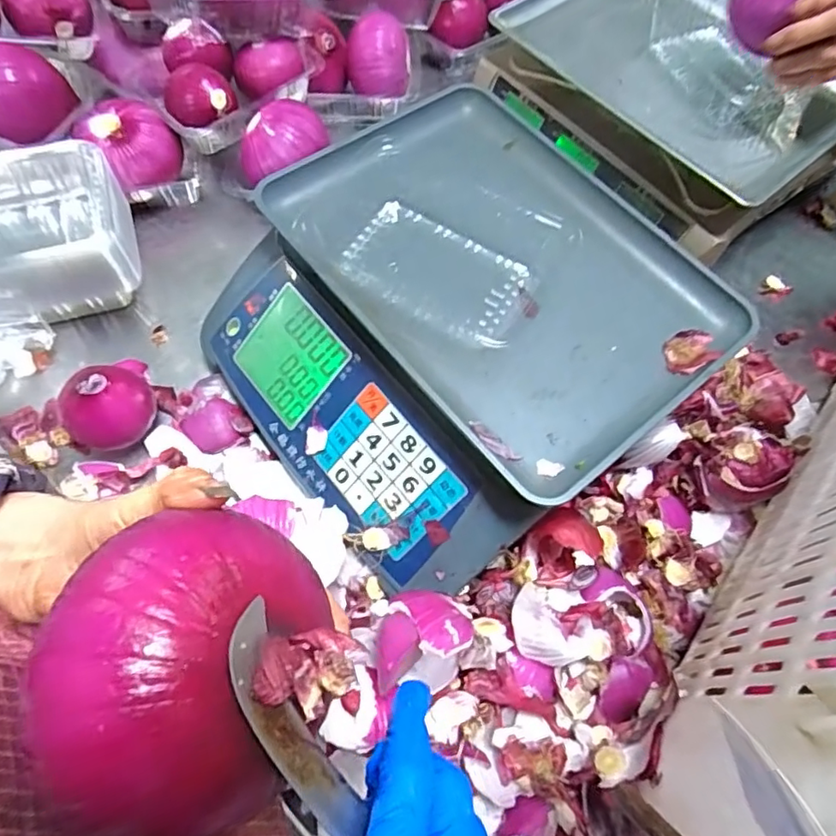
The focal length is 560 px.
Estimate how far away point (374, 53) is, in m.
0.61
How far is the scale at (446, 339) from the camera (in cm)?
47.2
